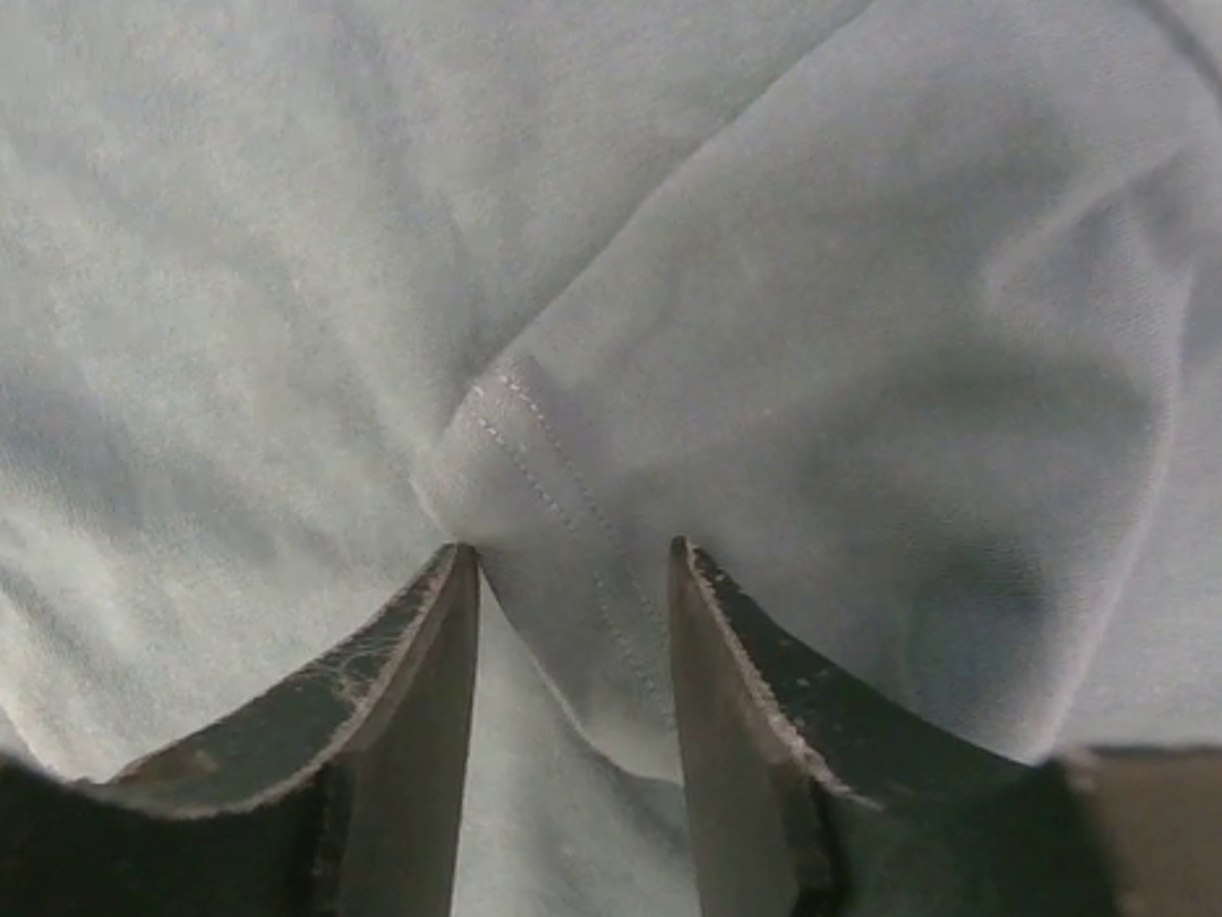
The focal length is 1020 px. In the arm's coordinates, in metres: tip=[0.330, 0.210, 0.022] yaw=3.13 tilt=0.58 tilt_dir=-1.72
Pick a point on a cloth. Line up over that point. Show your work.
Cloth: at (886, 199)
Where the gripper would land: (568, 569)
Offset right in the picture ≈ 0.043 m
Offset up in the picture ≈ 0.053 m
Picture right, in the arm's axes = (cos(yaw), sin(yaw)) = (cos(3.13), sin(3.13)) = (-1.000, 0.012)
Picture up, in the arm's axes = (-sin(yaw), cos(yaw)) = (-0.012, -1.000)
Move = offset right * picture right + offset up * picture up = 0.043 * (-1.000, 0.012) + 0.053 * (-0.012, -1.000) = (-0.044, -0.052) m
Target = tip + move = (0.330, 0.210) + (-0.044, -0.052) = (0.286, 0.158) m
Distance to move = sqrt((-0.044)^2 + (-0.052)^2) = 0.068 m
Lined up before moving (within 0.02 m)? 0.068 >= 0.02, so no
